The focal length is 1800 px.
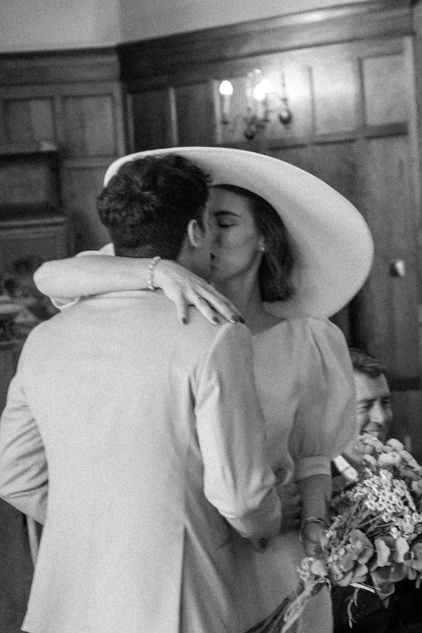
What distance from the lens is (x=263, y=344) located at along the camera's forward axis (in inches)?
132

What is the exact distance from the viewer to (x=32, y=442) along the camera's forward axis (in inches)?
125

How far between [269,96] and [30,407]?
7.29 metres

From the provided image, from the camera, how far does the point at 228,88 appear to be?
10.4 meters

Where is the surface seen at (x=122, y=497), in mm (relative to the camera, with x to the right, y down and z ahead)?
(-144, 297, 2953)

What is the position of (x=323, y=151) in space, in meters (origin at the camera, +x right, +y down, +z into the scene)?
(0.63, -0.92, 10.09)

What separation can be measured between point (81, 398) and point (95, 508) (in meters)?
0.18

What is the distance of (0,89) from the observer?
36.3ft

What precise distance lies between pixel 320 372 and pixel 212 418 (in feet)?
1.70

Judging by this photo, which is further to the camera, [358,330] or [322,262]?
[358,330]

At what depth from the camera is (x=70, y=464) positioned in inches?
119

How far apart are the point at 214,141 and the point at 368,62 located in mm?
1188

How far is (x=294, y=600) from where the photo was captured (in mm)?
3242

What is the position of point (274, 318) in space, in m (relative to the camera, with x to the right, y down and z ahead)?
(0.12, 0.00, 3.49)

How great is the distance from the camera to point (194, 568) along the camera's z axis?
2933mm

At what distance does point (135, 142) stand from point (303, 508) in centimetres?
799

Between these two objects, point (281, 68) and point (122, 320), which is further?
point (281, 68)

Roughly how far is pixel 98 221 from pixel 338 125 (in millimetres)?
1680

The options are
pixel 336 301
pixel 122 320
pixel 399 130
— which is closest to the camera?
pixel 122 320

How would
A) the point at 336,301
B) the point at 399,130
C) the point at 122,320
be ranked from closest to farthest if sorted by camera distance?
the point at 122,320 < the point at 336,301 < the point at 399,130

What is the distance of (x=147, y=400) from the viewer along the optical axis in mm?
2936

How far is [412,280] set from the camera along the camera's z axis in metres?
9.75

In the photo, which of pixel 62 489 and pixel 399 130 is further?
pixel 399 130
